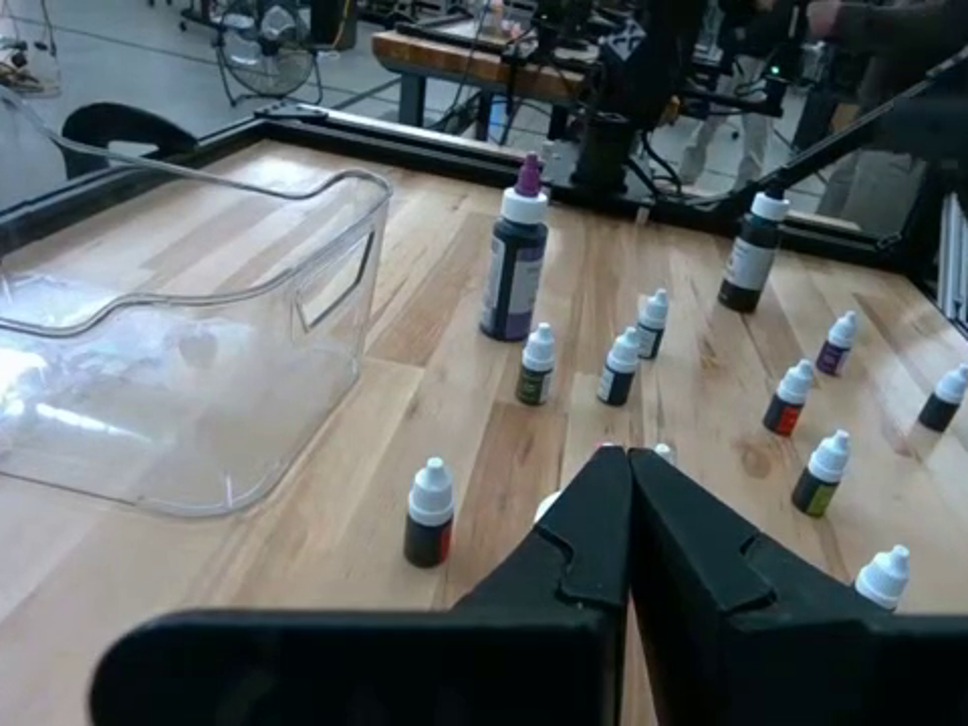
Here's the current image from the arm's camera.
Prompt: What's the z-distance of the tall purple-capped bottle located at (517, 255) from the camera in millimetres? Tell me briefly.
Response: 402 millimeters or so.

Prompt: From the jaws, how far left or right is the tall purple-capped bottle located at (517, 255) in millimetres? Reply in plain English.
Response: 47 millimeters to the left to line up with the tall purple-capped bottle located at (517, 255).

